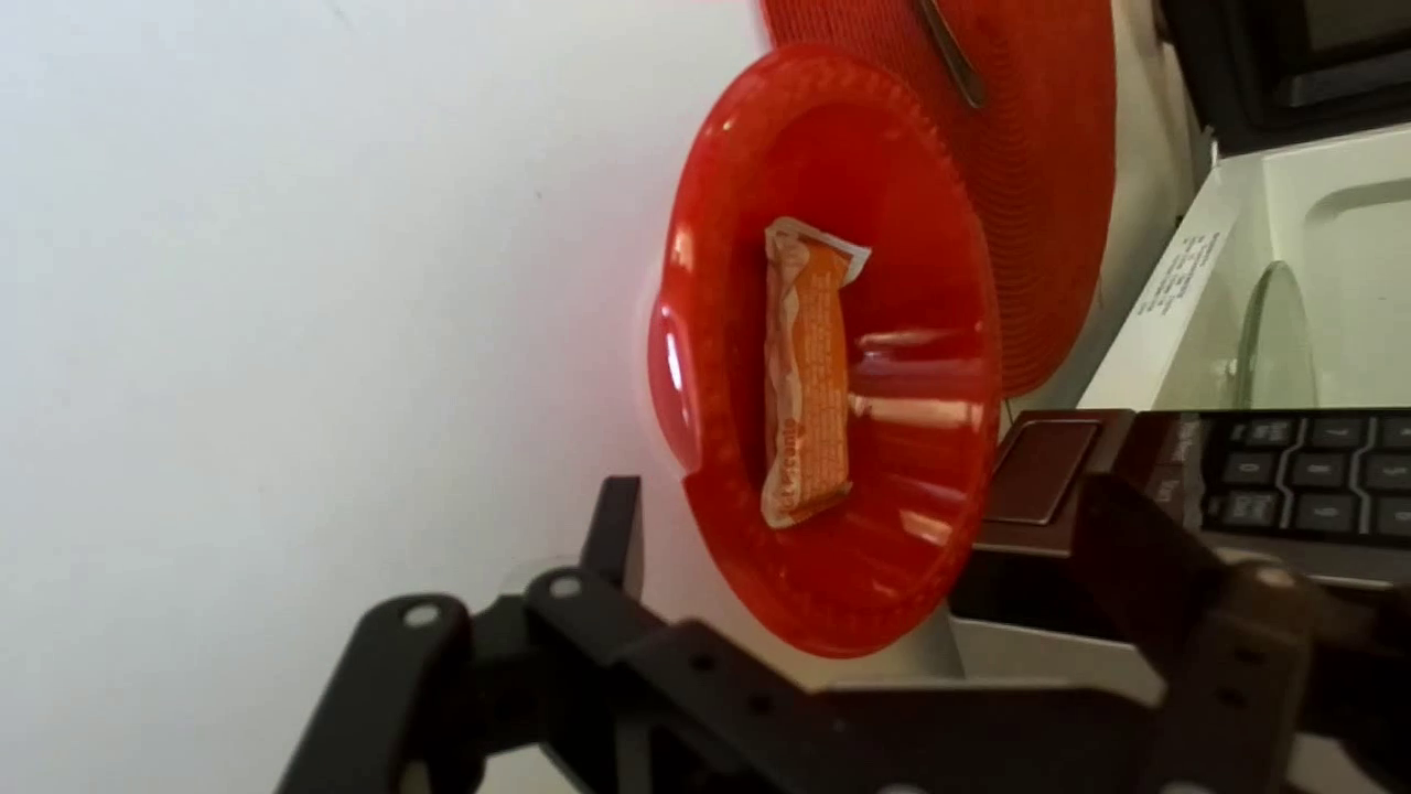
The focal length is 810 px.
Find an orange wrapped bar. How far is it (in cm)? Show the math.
Position in the image: (816, 374)
Edges: (812, 515), (817, 229)
Span in the image = sqrt((817 - 812)**2 + (515 - 229)**2) = 286 px
Physical span ~ 8.5 cm
Depth = focal length * physical span / span in the image = 810 * 8.5 / 286 = 24.1 cm
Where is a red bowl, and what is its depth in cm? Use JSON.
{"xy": [919, 233], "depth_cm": 24.4}
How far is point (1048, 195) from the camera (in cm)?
41.7
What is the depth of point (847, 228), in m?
0.244
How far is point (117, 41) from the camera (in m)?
0.128
